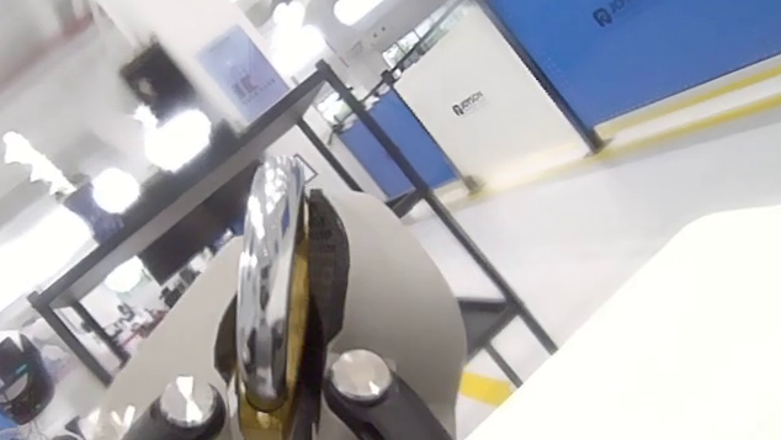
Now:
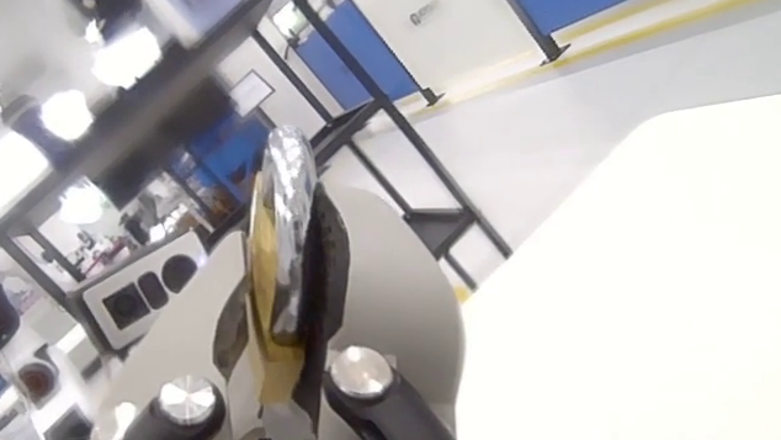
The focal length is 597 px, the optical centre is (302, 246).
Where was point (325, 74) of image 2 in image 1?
[368, 161]
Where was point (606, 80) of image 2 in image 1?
[651, 174]
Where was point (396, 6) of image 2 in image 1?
[439, 97]
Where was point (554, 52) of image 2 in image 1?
[597, 145]
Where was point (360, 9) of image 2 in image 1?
[403, 99]
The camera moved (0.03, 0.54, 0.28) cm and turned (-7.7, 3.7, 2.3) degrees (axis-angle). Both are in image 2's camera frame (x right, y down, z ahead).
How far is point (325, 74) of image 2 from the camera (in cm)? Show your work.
Match in image 1: (368, 161)
Lens distortion: small
With the camera's turn undone = (368, 161) rotated by (7.7, -3.7, -2.3) degrees = (325, 76)
Disparity in y = 76 − 74 = 2 px, too small to triangulate
Estimated depth ≈ 476.1 cm
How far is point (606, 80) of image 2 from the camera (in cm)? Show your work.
Match in image 1: (651, 174)
Lens distortion: small
With the camera's turn undone = (651, 174) rotated by (7.7, -3.7, -2.3) degrees = (605, 82)
Disparity in y = 82 − 80 = 2 px, too small to triangulate
Estimated depth ≈ 255.3 cm
